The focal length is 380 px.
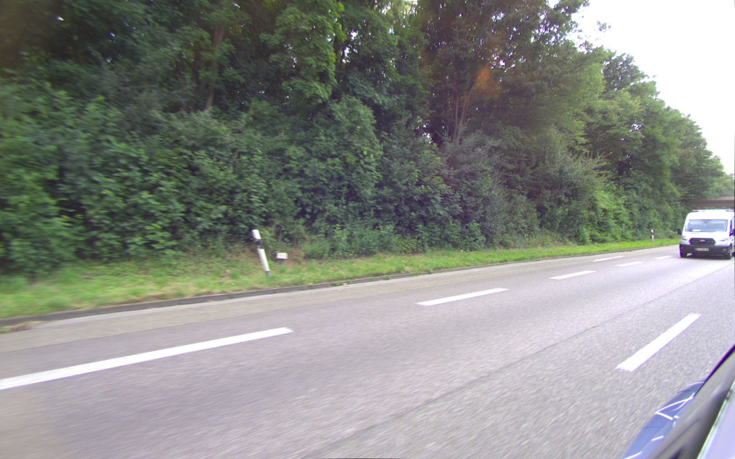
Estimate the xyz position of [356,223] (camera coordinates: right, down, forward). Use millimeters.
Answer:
(-226, -73, 14333)

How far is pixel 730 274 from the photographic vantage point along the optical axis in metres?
12.2

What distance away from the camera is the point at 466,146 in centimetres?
1786

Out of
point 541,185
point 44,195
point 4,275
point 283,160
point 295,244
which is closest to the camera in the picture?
point 4,275

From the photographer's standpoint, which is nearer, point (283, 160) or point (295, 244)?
point (295, 244)

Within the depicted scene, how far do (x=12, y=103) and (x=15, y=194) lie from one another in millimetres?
2288

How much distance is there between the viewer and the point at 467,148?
19.9 meters

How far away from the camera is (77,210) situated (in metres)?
9.70

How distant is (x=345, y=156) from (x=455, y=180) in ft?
20.0

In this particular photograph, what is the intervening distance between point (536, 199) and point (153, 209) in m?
23.6

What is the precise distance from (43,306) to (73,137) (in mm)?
4373

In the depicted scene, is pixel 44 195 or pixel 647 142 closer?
pixel 44 195

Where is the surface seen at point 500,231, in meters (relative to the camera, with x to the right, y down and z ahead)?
(7.13, 0.30, 19.65)

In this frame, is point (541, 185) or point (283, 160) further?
point (541, 185)

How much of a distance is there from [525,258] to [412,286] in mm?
8978

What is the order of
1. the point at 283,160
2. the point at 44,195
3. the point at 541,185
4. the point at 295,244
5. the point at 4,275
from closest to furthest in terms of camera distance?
the point at 4,275 < the point at 44,195 < the point at 295,244 < the point at 283,160 < the point at 541,185

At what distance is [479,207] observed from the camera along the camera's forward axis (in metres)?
18.4

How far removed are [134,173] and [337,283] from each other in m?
5.68

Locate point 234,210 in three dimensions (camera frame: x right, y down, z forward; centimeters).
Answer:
(-382, -40, 1130)

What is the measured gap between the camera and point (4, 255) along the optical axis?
801cm

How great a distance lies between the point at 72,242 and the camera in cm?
875

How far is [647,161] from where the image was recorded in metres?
38.4

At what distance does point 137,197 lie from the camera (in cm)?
937
